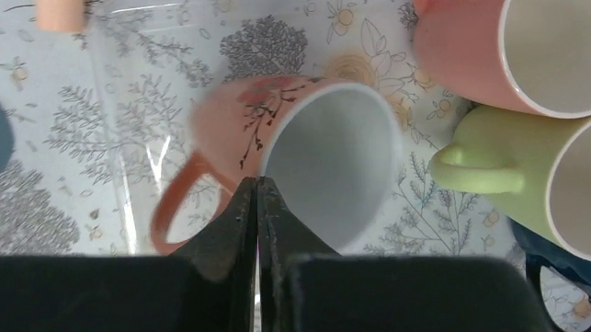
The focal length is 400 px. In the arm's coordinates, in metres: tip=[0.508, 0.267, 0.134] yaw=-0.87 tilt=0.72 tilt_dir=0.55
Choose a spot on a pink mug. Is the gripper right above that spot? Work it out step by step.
Pink mug: pixel (530, 35)
Where the gripper would land: (237, 132)
Error right in the picture ≈ 0.176 m
Error up in the picture ≈ 0.061 m
Picture right, in the arm's axes = (cos(yaw), sin(yaw)) = (cos(-0.87), sin(-0.87)) = (0.645, -0.764)
Picture up, in the arm's axes = (-sin(yaw), cos(yaw)) = (0.764, 0.645)
Move = error right * picture right + error up * picture up = 0.176 * (0.645, -0.764) + 0.061 * (0.764, 0.645) = (0.160, -0.095) m
Target = tip + move = (0.508, 0.267) + (0.160, -0.095) = (0.668, 0.172) m
Distance to move = sqrt(0.160^2 + (-0.095)^2) = 0.186 m
Lined up (within 0.02 m)? 0.186 >= 0.02, so no
